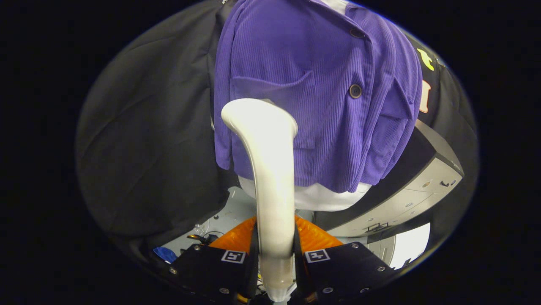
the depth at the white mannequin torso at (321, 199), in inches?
around 11.0 inches
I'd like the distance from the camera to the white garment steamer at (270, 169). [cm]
around 10.7 centimeters
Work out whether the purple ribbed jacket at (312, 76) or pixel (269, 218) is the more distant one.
the purple ribbed jacket at (312, 76)
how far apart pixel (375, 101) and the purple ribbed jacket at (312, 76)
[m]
around 0.092 meters
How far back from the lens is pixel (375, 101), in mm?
around 134 millimeters
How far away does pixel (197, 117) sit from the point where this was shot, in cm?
around 62.2 centimeters
